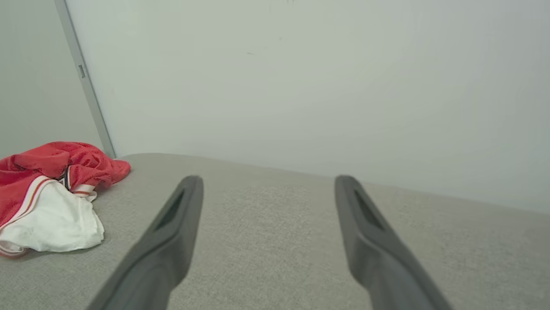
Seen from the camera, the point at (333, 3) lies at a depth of 22.6 inches.
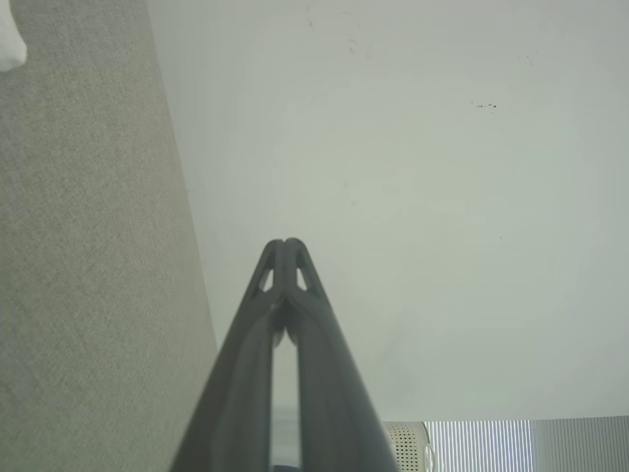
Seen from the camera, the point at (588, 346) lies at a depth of 34.1 inches.
